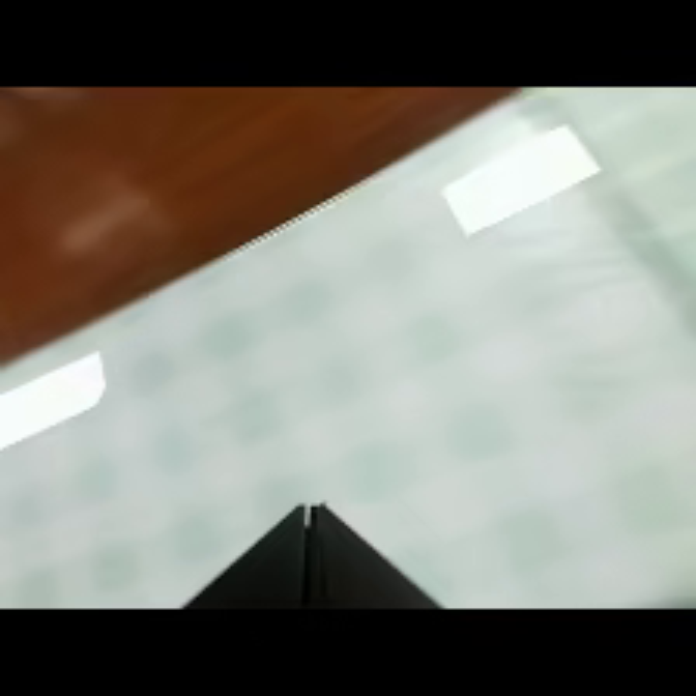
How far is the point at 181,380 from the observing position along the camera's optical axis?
61.4 centimetres

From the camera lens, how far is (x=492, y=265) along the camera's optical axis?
0.532m

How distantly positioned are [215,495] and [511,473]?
0.230 metres

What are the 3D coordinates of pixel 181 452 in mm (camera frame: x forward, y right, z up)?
(592, -100, -54)

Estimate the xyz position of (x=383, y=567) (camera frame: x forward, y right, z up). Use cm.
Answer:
(15.3, 1.7, -3.9)

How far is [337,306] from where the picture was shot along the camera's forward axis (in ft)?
1.882

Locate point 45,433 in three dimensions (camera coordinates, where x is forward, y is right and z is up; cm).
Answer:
(65.4, -23.6, -4.3)

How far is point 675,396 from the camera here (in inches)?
17.99

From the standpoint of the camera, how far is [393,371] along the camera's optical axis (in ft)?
1.769

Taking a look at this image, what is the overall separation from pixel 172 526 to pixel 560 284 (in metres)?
0.349

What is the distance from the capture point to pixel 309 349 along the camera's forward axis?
0.574 m

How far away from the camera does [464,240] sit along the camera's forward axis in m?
0.547

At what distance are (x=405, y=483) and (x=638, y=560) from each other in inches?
6.10

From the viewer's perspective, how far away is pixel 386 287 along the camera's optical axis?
0.561m

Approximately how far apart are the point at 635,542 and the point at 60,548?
44.5 centimetres

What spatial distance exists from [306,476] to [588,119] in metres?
0.345

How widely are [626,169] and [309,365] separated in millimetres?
273

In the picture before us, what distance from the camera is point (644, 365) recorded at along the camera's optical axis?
470mm

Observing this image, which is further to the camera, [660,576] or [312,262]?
[312,262]
